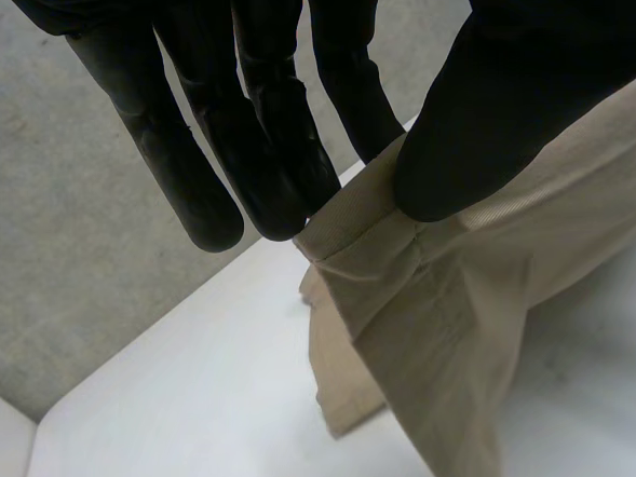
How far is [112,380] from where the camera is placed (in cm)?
72.1

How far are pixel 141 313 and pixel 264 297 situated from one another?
0.978 feet

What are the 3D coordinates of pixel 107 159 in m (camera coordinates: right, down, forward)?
(-0.371, -0.140, 0.753)

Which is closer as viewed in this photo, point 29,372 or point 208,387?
point 208,387

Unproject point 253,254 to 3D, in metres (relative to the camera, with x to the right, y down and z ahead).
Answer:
(-0.130, 0.032, 0.860)

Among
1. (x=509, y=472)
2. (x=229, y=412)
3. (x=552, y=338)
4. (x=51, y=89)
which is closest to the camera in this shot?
(x=509, y=472)

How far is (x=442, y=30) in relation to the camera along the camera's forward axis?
1.035m

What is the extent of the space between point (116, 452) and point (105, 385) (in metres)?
0.206

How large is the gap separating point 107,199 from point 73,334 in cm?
25.4

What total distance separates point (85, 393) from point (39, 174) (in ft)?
1.259

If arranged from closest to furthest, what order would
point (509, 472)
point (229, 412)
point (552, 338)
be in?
point (509, 472) < point (552, 338) < point (229, 412)

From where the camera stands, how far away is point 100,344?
2.617ft

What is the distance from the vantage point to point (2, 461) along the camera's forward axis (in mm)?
618

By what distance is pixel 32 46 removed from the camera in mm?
679

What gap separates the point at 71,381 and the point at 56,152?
1.360 ft

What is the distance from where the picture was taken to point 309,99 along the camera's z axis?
35.74 inches

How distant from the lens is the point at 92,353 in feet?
2.602

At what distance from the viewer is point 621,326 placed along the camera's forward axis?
1.075 ft

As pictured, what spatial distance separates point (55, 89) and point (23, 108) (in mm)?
58

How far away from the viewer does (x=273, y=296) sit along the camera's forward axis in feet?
2.174

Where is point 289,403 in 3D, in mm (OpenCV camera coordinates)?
(-30, 175, 448)

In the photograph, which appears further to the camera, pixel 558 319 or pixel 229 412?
pixel 229 412

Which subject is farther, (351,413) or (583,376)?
(351,413)
